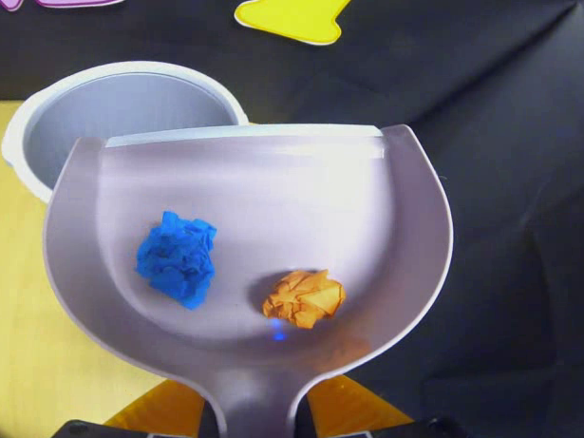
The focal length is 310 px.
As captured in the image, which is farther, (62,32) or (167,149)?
(62,32)

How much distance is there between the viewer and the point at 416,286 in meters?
0.14

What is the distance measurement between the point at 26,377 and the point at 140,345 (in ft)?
1.18

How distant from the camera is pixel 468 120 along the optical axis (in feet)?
1.47

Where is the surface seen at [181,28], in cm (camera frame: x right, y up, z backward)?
(-14.0, 30.2, -31.9)

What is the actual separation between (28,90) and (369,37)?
1.981 ft

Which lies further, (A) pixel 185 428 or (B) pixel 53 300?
(B) pixel 53 300

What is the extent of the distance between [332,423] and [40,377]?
0.42m

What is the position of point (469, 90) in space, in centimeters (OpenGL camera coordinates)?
(31.1, 24.7, -41.0)

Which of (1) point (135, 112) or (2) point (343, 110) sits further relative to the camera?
(2) point (343, 110)

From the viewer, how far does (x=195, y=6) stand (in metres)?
0.28

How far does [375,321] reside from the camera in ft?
0.46

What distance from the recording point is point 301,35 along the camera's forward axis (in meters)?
0.34

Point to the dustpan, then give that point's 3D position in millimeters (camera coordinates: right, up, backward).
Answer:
(310, 193), at (11, 17, -178)

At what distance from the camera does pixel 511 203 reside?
1.507 feet

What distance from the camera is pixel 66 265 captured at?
120 mm

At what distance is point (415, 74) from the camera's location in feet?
1.33

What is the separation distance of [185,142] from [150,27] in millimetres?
318
